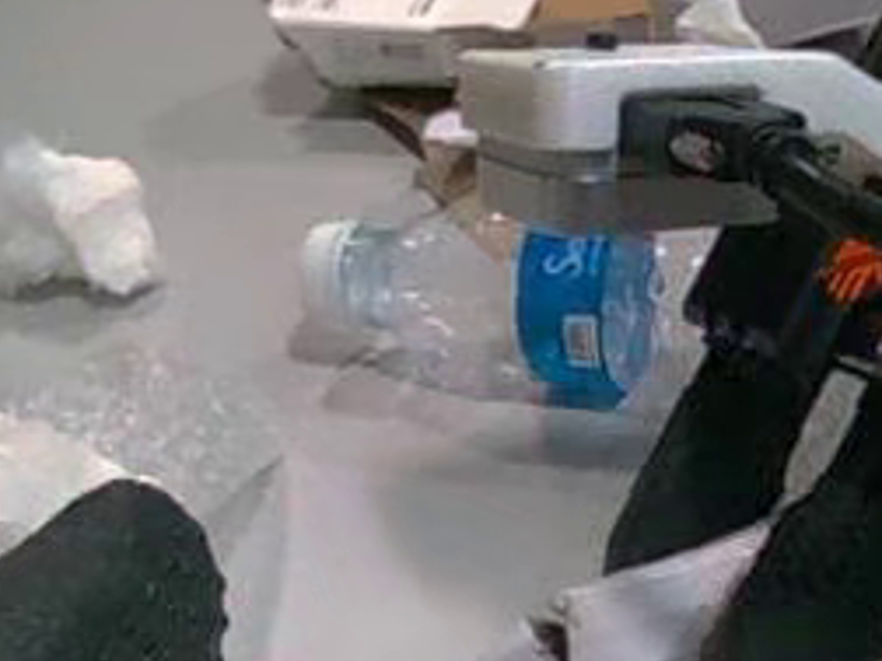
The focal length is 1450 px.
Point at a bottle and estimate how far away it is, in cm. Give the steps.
Location: (481, 306)
Endpoints: (302, 280), (659, 325)
Size in pixels = √((659 - 302)² + (325 - 280)²) = 360 px
Physical size ≈ 9.4 cm
Depth = focal length × physical size / size in pixels = 1450 × 9.4 / 360 = 37.9 cm
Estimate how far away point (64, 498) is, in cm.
27.7
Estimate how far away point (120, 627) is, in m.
0.082
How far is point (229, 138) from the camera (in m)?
0.538
